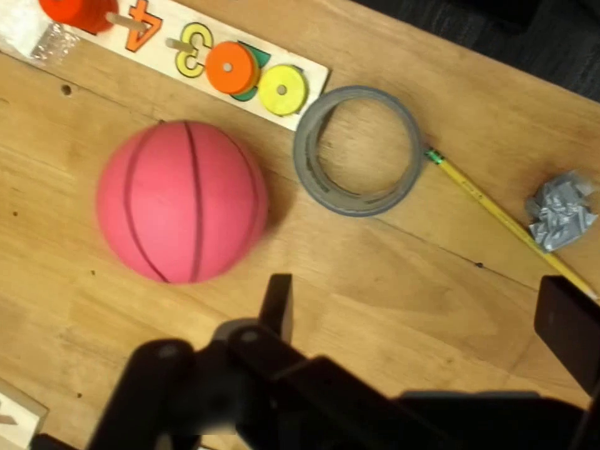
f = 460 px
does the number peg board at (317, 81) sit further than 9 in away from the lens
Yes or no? Yes.
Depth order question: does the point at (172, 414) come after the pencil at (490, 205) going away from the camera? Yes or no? No.
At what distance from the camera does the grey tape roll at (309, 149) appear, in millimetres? 345 mm.
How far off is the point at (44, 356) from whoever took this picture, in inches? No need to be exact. 19 in.
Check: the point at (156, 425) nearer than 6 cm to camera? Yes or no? No.
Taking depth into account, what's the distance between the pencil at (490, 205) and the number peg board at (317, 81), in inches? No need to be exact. 6 in.
